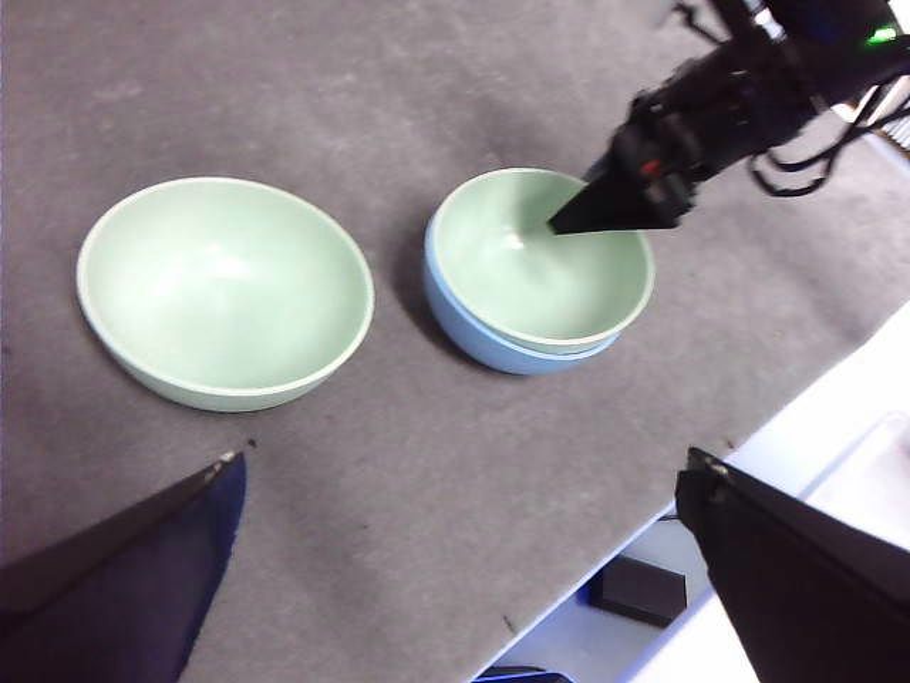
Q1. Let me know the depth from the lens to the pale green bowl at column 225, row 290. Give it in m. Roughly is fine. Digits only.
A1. 0.38

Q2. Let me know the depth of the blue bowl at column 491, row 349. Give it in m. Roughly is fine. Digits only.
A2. 0.38

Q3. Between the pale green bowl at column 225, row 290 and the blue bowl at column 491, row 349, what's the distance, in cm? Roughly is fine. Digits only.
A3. 16

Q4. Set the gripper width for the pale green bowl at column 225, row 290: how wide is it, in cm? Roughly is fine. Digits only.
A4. 14

